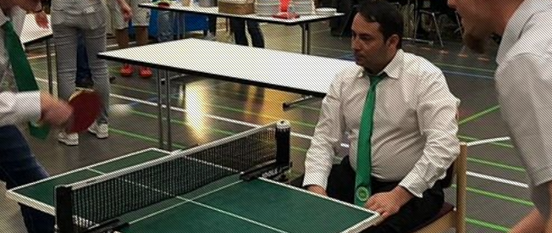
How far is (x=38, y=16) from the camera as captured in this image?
5.95 metres

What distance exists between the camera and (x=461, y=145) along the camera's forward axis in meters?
3.68

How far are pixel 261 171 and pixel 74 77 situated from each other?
369 cm

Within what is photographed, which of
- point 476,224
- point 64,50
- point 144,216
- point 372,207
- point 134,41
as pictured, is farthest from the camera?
point 134,41

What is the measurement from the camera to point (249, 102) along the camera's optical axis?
814 cm

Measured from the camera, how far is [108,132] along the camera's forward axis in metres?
6.96

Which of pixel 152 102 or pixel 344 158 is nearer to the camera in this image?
pixel 344 158

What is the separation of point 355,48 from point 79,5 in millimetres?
3255

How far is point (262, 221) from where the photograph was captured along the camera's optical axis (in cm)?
274

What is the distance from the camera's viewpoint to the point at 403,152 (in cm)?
369

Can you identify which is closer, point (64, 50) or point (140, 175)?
point (140, 175)

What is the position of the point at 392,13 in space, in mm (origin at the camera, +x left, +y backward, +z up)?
(-552, -3760, 490)

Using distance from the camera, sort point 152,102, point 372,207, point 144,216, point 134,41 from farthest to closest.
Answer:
point 134,41, point 152,102, point 372,207, point 144,216

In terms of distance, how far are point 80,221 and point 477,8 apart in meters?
1.59

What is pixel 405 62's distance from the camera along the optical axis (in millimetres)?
3718

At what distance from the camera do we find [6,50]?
3159mm

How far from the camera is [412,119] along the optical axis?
366cm

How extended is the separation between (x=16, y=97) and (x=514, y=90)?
1.90m

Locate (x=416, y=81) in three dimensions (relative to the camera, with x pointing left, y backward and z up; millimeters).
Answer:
(-644, -3627, 159)

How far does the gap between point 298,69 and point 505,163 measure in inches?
75.5

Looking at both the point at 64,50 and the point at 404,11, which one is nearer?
the point at 64,50

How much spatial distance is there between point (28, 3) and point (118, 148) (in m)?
3.59

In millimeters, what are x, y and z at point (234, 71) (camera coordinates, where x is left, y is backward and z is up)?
(264, -5134, 289)
